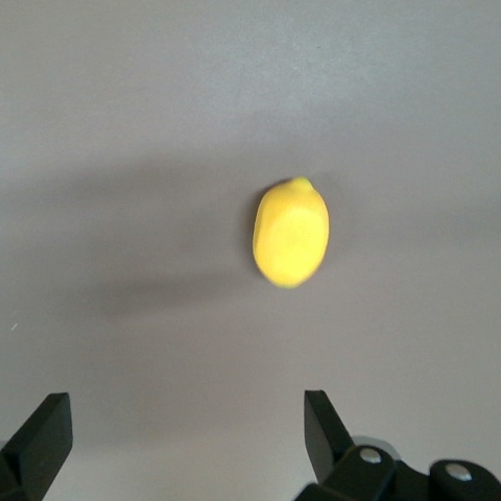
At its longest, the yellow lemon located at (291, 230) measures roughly 9.0 cm.
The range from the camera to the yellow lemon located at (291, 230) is 31.1 cm.
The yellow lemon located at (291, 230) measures 5.7 cm across.
